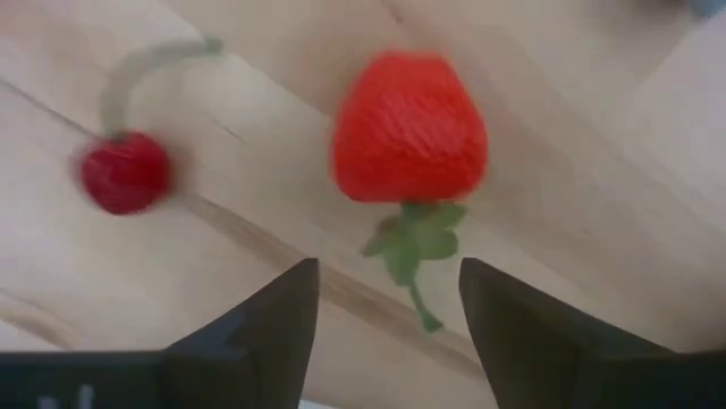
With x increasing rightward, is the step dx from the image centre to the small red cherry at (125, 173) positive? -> No.
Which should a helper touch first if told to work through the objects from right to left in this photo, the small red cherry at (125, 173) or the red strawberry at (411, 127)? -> The red strawberry.
